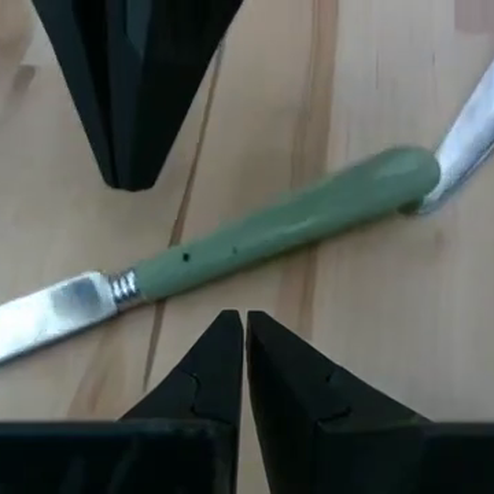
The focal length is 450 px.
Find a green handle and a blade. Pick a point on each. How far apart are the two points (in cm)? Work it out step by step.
Green handle: pixel (389, 180), depth ≈ 12.9 cm
Blade: pixel (44, 316), depth ≈ 13.7 cm
Offset in the image plane ≈ 11.1 cm
Depth offset = 13.7 − 12.9 = 0.8 cm
Distance = √(offset in the image plane² + depth offset²) = √(11.1² + 0.8²) = 11.1 cm
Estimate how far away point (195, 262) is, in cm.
13.0
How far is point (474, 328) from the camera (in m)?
0.122
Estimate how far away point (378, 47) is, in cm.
16.8
